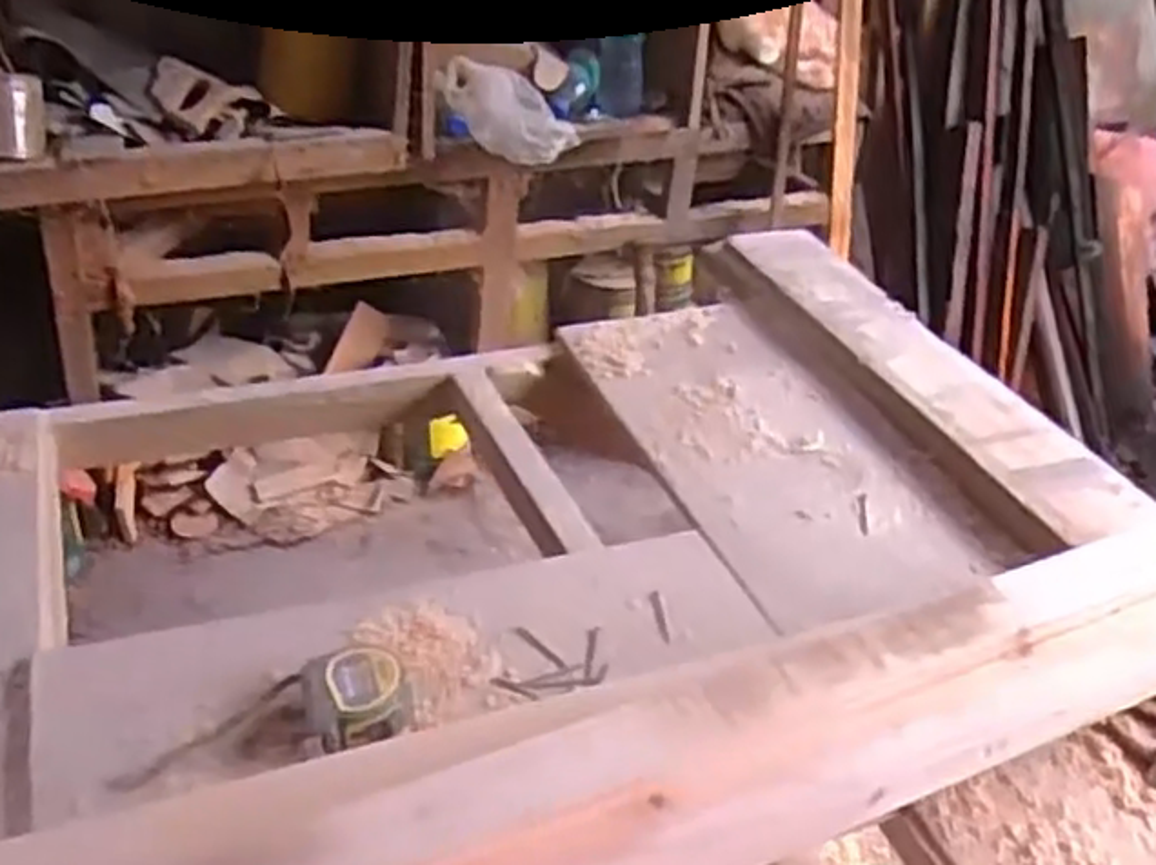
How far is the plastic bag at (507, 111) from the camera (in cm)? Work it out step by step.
Endpoints: (450, 58), (552, 162)
Real size ≈ 23.8 cm
Size in pixels = √((552 - 450)² + (162 - 58)²) = 146 px
Focal length ≈ 1140 px
Distance = focal length × real size / size in pixels = 1140 × 23.8 / 146 = 185.8 cm
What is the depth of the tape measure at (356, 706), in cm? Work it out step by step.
Endpoints: (305, 717), (410, 688)
Real size ≈ 7.2 cm
Size in pixels = √((410 - 305)² + (717 - 688)²) = 109 px
Distance = focal length × real size / size in pixels = 1140 × 7.2 / 109 = 75.3 cm
